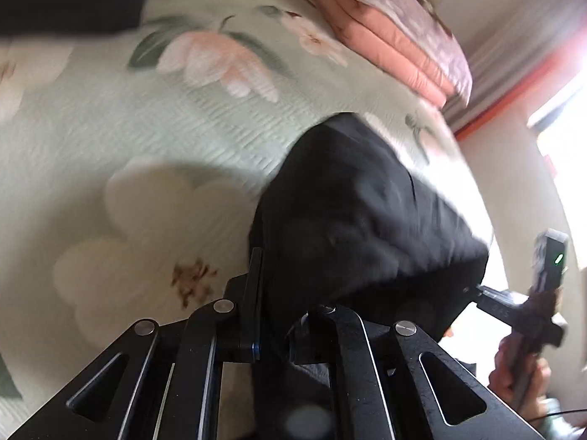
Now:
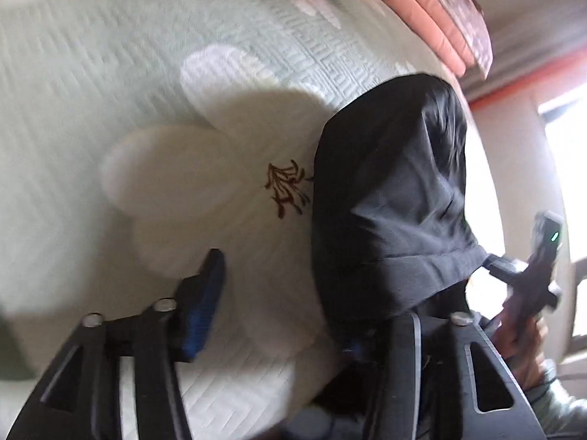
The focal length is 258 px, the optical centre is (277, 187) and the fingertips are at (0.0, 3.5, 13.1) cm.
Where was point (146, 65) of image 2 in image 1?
[76, 191]
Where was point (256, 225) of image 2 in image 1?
[164, 313]
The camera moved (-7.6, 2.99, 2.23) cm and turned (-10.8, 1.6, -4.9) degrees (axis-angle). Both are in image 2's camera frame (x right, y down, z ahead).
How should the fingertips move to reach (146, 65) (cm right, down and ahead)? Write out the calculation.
Same point in image 1: (76, 191)
Lens distortion: too large to triangulate
Depth by eye ~ 11.9 cm
Right of the camera ~ -7.3 cm
Down from the camera ~ -6.8 cm
Offset = (right, down, depth) - fingertips = (-7.3, -6.8, 11.9) - (0.0, 3.5, 13.1) = (-7.3, -10.3, -1.2) cm
Would the fingertips close on that exact spot? no
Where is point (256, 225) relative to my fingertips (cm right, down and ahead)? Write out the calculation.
Same point in image 1: (164, 313)
Lens distortion: too large to triangulate
Depth by eye ~ 13.1 cm
Right of the camera = (x - centre x) * depth / focal length = (256 - 277) * 13.1 / 258 = -1.1 cm
Down from the camera = (y - centre y) * depth / focal length = (225 - 187) * 13.1 / 258 = 1.9 cm
Offset = (right, down, depth) - fingertips = (-1.1, 1.9, 13.1) - (0.0, 3.5, 13.1) = (-1.1, -1.6, 0.0) cm
Would the fingertips close on that exact spot? maybe
